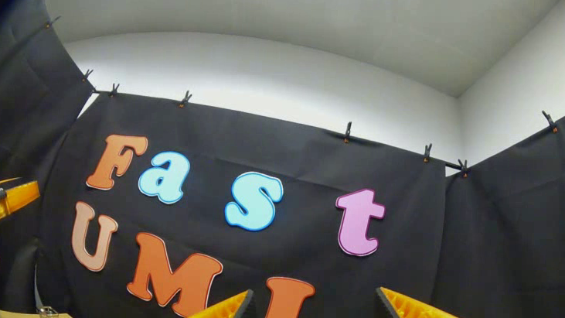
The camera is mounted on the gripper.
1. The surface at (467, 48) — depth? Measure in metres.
1.621 metres
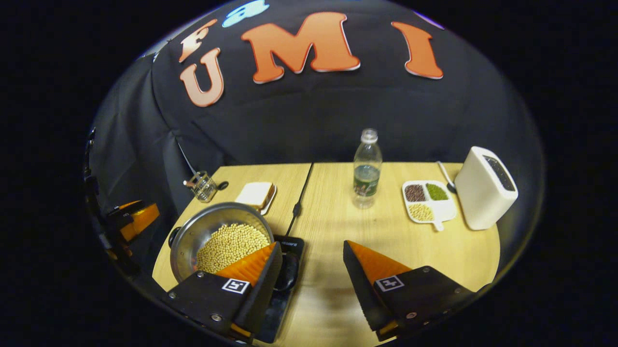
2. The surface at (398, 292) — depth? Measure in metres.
0.053 metres
